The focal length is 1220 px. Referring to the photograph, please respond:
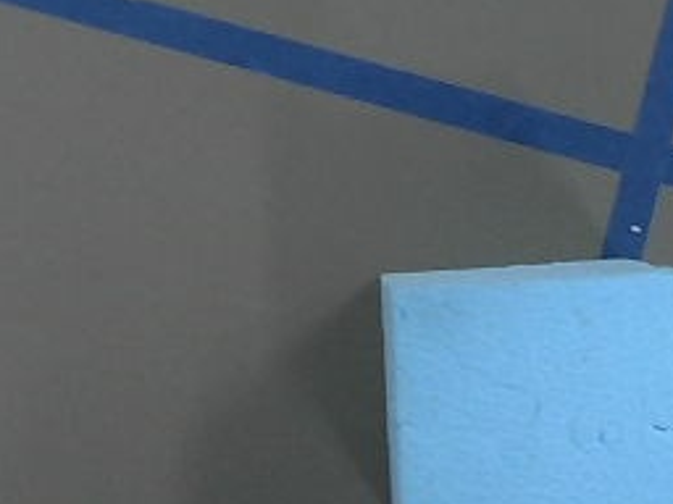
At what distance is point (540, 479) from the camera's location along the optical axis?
0.23m

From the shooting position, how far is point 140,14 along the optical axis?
295 mm

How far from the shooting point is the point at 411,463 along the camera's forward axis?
9.22 inches

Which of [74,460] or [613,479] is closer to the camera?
[613,479]

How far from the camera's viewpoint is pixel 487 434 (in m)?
0.23

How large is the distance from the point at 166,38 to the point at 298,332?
0.08m

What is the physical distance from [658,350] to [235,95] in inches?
4.74

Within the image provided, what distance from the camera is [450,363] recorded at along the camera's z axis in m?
0.23

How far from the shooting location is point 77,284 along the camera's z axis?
0.977 ft

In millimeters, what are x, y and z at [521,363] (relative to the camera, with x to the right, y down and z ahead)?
(35, 21, 234)

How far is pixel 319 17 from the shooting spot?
29.4cm

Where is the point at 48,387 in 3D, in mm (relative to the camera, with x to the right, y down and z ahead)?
(-67, 31, 299)

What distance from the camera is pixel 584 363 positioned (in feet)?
0.77

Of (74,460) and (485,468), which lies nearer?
(485,468)

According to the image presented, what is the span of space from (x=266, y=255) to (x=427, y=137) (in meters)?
0.05

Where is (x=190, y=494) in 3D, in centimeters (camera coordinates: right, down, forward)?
(-3.4, 5.7, 29.9)

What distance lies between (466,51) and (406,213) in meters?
0.04

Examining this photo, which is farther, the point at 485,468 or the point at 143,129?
the point at 143,129

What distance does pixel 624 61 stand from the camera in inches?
11.49
